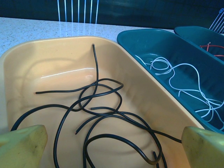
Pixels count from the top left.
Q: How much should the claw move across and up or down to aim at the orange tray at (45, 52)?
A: left: 4.0 inches and up: 0.9 inches
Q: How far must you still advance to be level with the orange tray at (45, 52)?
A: 5.0 inches
